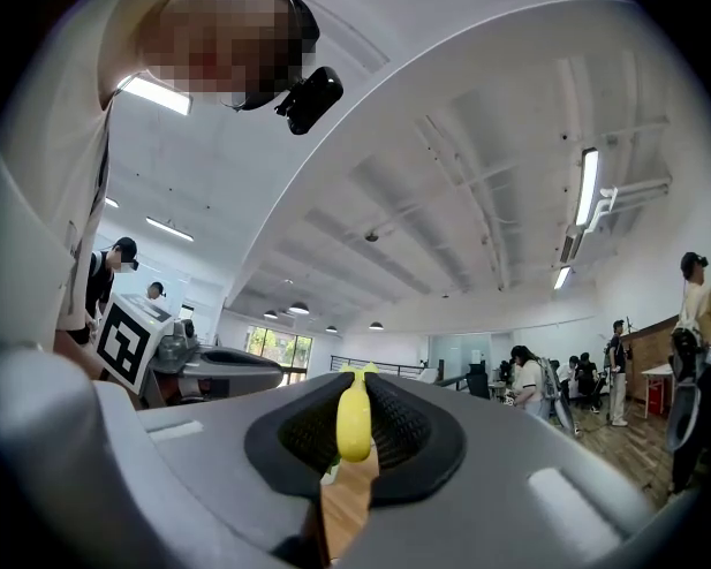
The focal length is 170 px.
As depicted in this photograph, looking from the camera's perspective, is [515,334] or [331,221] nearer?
[331,221]

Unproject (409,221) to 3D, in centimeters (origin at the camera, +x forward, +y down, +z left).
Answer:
(292.9, -112.5, -96.5)

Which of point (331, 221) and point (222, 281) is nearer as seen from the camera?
point (331, 221)

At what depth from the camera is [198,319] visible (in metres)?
5.005

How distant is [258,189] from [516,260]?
5377mm

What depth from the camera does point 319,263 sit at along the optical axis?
474.1cm

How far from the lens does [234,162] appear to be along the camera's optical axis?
2057 millimetres

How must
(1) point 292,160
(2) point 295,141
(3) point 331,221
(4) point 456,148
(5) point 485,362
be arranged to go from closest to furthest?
(4) point 456,148 < (2) point 295,141 < (1) point 292,160 < (3) point 331,221 < (5) point 485,362

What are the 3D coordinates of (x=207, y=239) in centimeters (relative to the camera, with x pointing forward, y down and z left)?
(392.3, -126.5, 409.6)

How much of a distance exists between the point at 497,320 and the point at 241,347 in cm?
879.2

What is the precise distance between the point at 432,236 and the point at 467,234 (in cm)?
66.9

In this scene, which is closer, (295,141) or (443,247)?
(295,141)

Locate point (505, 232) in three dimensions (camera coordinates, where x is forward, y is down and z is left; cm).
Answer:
(247.3, -95.0, -268.8)

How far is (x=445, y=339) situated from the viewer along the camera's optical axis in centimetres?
582.5

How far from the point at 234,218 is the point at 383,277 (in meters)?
4.097

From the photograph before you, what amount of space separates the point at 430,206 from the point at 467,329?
4.084 metres

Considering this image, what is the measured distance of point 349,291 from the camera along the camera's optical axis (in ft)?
19.848

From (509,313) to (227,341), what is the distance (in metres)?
9.466

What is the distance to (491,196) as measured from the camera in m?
1.971

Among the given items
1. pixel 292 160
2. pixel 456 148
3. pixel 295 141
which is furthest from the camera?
pixel 292 160

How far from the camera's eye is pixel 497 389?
2.503 m

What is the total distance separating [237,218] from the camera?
3.170 meters

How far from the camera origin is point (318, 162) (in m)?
0.797
